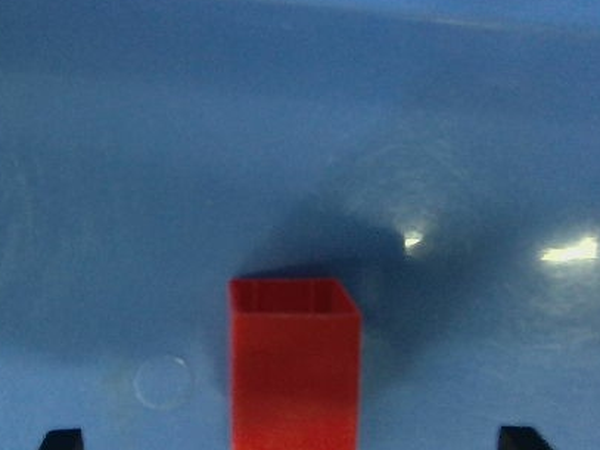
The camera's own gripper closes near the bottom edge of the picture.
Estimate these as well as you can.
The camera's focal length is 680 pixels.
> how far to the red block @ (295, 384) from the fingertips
12 mm
